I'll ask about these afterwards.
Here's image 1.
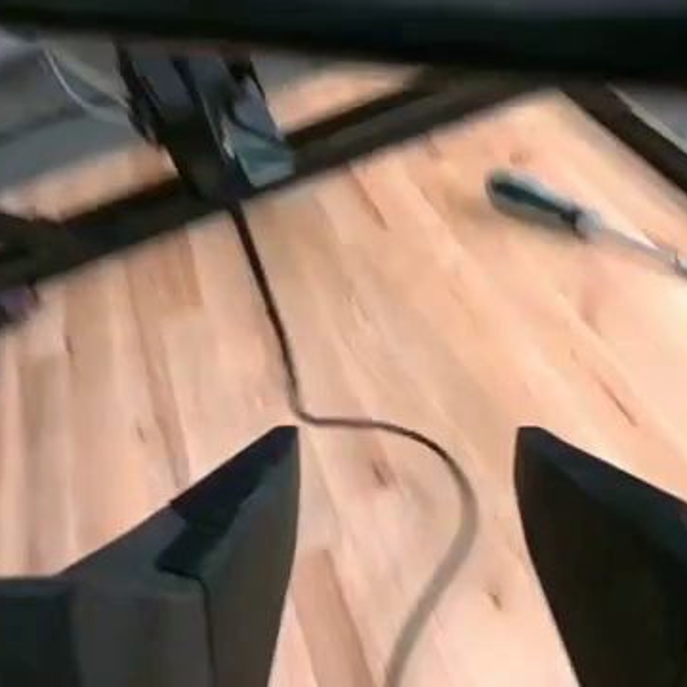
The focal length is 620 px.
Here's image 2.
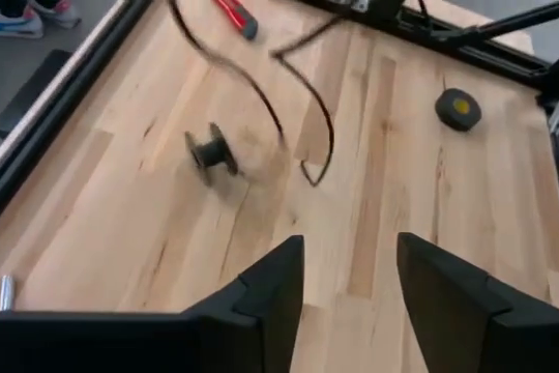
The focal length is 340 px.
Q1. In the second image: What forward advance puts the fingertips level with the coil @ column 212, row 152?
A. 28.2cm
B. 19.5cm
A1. A

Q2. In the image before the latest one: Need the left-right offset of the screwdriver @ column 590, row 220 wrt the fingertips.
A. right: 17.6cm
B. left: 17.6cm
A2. A

